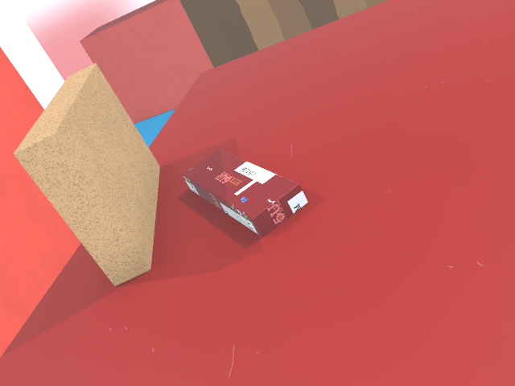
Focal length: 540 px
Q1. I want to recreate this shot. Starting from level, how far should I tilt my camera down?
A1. 27 degrees

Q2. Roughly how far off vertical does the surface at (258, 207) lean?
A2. 89 degrees

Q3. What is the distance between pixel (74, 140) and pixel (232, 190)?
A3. 5.1 inches

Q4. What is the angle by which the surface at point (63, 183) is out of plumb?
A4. 0 degrees

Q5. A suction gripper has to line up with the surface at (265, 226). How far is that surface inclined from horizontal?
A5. 90 degrees

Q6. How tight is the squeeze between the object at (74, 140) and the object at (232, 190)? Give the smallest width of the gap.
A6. 1.5 inches

